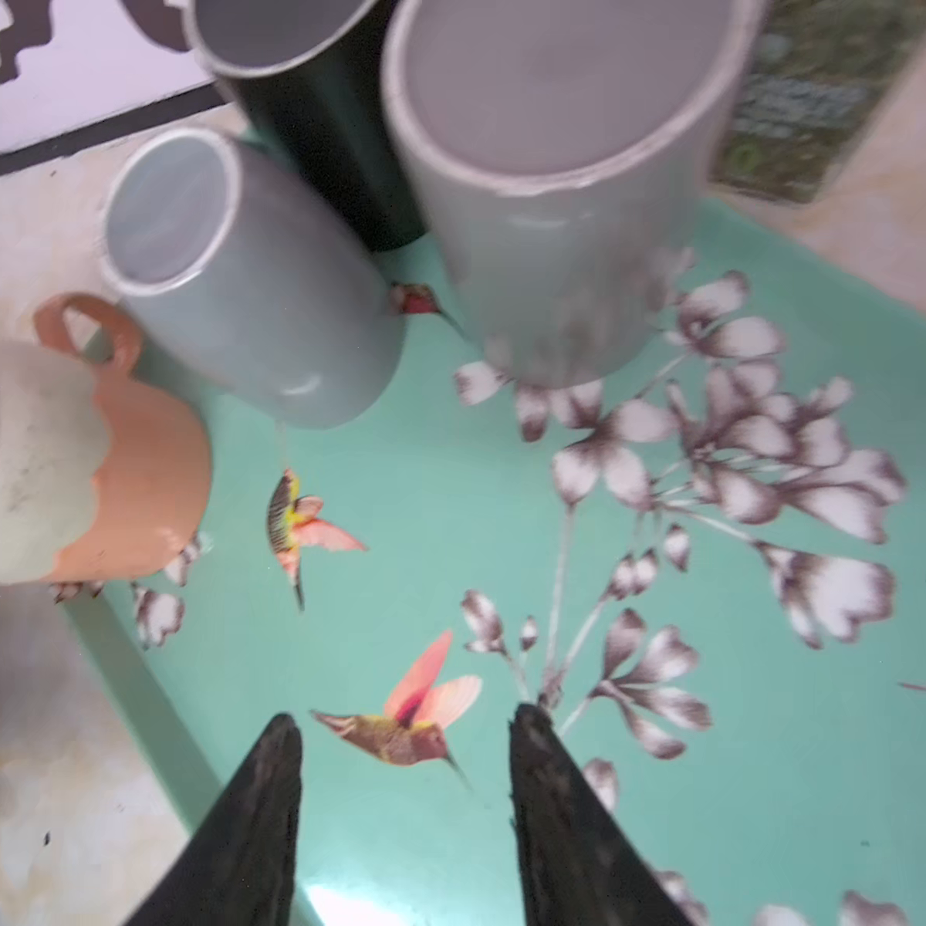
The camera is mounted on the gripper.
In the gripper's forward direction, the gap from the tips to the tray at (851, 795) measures 33 mm.
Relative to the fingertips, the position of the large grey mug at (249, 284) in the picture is higher.
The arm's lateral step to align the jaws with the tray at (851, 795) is 139 mm to the right.
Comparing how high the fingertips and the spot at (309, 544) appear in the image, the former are lower.
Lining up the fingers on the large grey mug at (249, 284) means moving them 43 mm to the left and 56 mm up.
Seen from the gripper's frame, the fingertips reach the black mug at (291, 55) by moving 30 mm to the left, 113 mm up and 124 mm forward.
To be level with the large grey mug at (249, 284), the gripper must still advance 99 mm.
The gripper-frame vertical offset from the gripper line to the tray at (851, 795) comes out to 75 mm down.
